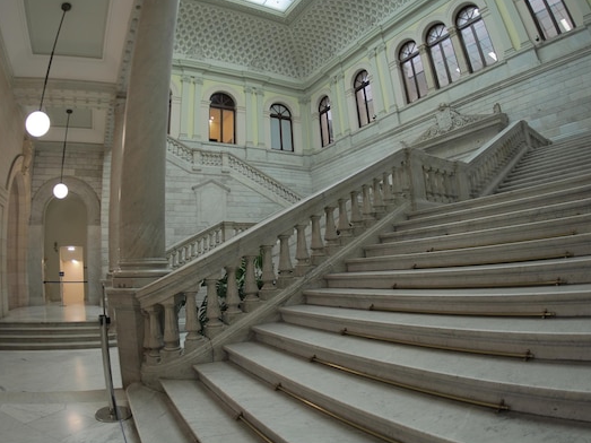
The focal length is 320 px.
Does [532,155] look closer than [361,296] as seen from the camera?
No

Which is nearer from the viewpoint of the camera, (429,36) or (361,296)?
(361,296)

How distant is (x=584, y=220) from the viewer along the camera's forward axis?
279 centimetres

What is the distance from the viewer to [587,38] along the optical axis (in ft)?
34.1

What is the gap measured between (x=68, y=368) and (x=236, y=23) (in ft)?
59.8

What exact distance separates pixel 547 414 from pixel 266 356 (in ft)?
6.12

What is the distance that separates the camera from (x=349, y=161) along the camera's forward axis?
661 inches

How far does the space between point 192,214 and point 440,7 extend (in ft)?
43.9

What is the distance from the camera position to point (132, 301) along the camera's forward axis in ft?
10.3

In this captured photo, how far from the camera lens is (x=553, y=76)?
1095cm

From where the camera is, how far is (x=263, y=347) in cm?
293

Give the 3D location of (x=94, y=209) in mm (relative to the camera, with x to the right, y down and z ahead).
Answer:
(-7453, -428, 11668)

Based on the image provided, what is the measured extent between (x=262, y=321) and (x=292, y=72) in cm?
1939

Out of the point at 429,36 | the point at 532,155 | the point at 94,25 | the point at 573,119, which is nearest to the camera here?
the point at 94,25

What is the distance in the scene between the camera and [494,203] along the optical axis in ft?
14.0

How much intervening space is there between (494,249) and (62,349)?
706 centimetres

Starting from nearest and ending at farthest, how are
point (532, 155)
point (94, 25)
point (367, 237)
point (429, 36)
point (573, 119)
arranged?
point (367, 237) → point (94, 25) → point (532, 155) → point (573, 119) → point (429, 36)

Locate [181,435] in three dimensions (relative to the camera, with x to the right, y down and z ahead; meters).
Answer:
(-0.76, 1.43, 2.07)

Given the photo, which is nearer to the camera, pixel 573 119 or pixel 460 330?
pixel 460 330

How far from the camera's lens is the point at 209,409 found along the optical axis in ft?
7.30

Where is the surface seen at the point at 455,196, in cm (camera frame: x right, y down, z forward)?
(300, -47, 616)

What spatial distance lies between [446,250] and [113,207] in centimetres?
804

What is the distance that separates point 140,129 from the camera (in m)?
3.58
